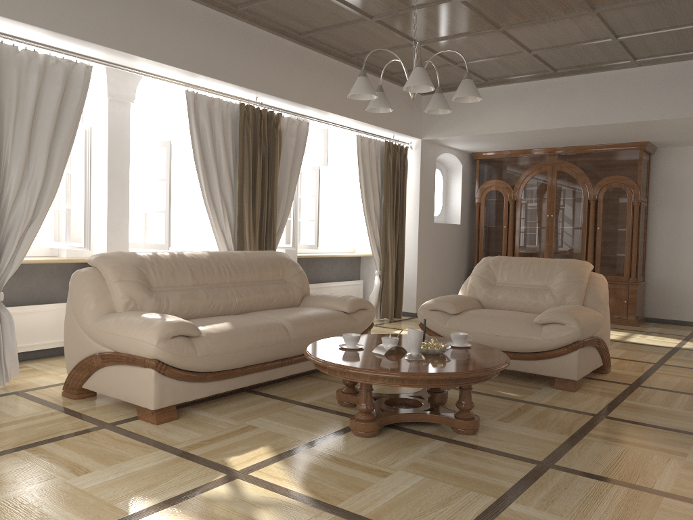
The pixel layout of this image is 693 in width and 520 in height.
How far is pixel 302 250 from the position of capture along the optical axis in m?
7.48

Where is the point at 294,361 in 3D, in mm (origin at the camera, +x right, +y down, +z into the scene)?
(-356, 691, 4074)

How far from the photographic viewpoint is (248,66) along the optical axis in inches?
206

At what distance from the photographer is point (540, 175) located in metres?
8.24

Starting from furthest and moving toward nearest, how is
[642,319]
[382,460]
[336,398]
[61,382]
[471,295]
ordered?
[642,319]
[471,295]
[61,382]
[336,398]
[382,460]

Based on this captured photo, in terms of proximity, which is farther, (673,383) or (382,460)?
(673,383)

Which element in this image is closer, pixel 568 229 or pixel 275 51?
pixel 275 51

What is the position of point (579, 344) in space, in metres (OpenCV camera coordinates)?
(1.61, 0.58, 4.13)

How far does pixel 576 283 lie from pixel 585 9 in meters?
2.19

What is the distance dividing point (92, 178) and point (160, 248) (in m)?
0.82

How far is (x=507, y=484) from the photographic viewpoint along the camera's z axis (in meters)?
2.56

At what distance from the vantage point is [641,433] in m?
3.30

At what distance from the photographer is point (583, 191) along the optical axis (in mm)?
7904

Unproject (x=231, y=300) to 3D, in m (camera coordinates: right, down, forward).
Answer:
(-0.82, 0.29, 4.26)

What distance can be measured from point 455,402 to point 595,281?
1.80 m

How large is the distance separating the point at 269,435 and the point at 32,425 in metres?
1.26

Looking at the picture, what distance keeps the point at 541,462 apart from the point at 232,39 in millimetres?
4060

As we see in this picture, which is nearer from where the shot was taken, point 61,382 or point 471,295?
point 61,382

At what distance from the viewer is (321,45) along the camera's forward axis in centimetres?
584

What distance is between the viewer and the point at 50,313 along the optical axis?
4.73 meters

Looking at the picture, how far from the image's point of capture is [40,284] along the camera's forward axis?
4764 mm

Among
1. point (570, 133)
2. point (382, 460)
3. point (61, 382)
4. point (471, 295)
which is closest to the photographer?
point (382, 460)

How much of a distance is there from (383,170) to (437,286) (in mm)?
1878
